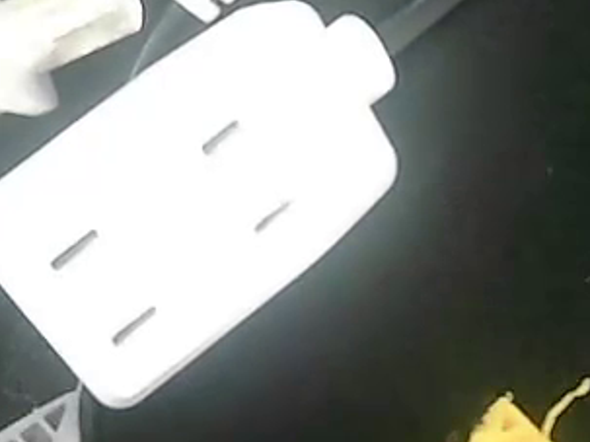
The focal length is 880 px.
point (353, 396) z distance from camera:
13.6 cm
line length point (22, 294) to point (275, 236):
3.1 cm
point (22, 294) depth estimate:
10.2 cm
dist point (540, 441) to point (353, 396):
2.9 cm
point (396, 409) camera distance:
13.8 cm
